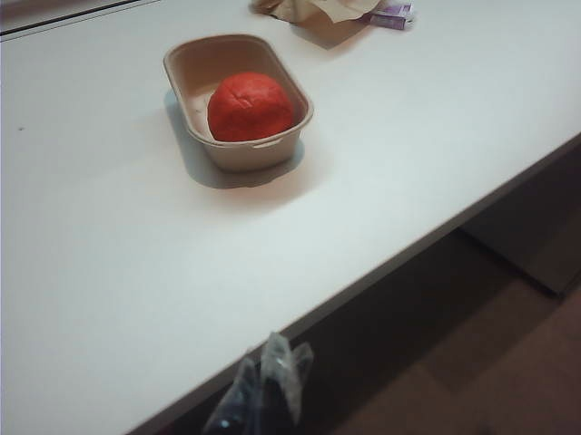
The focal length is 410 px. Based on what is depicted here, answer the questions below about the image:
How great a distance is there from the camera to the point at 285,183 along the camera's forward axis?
371 mm

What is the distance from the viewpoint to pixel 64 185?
0.368 meters

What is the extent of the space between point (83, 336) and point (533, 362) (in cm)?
115.0

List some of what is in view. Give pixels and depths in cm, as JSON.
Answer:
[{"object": "paper lunchbox", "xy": [238, 153], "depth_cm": 34.3}]

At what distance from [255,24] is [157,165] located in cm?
29.8

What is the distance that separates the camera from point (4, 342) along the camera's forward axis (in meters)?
0.273

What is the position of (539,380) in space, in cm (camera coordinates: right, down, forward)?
(61.6, 41.3, 105.5)

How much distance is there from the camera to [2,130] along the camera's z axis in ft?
1.369

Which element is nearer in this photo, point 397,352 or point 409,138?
point 409,138

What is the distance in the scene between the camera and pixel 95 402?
249mm

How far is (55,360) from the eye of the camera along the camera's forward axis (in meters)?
0.266

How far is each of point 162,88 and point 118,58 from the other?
0.305 feet

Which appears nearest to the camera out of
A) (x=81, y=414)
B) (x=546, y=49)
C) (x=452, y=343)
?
(x=81, y=414)

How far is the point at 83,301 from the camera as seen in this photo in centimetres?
29.3

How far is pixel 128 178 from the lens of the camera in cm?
37.5

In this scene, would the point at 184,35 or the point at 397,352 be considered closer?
the point at 184,35

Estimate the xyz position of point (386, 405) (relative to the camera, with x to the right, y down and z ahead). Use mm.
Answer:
(214, 455, 1006)

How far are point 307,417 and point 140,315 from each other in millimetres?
812
